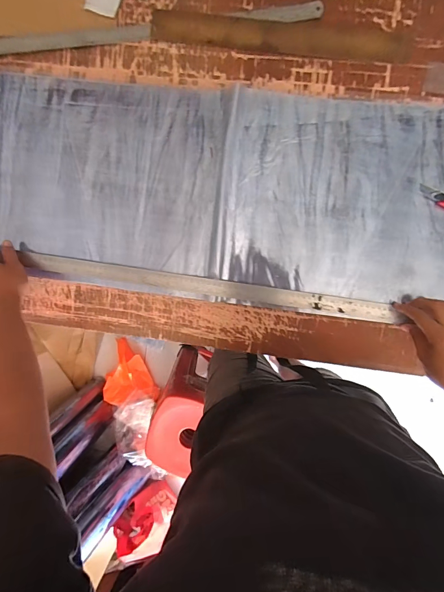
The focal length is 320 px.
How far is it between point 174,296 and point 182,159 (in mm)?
249

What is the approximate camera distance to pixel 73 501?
3.783ft

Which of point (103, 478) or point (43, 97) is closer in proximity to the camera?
point (43, 97)

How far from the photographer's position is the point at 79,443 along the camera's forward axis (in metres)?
1.34

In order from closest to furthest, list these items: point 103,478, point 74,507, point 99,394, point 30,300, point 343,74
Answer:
point 343,74 → point 30,300 → point 74,507 → point 103,478 → point 99,394

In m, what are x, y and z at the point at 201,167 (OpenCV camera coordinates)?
(-0.037, -0.230, 0.580)

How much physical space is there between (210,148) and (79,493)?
1263mm

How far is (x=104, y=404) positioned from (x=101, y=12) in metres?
1.40

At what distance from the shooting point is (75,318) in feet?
2.10

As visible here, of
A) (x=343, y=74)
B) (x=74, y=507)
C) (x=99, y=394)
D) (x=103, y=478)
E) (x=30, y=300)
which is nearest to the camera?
(x=343, y=74)

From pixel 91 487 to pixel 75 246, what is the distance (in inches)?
40.89

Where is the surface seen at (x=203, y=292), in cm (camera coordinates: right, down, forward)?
(-3.3, -0.7, 57.6)

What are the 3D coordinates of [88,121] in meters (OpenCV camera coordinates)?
(-0.245, -0.320, 0.593)

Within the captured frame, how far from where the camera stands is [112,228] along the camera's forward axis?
24.17 inches

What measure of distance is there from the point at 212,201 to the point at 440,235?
0.39m

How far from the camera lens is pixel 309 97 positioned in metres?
0.56

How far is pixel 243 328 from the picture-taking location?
0.60m

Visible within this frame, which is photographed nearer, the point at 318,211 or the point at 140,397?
the point at 318,211

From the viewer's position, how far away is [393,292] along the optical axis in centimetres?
56.0

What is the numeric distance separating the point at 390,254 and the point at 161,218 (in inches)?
16.04

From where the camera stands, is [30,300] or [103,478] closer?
[30,300]

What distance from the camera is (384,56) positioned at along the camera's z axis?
538 millimetres

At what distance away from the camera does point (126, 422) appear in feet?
4.49
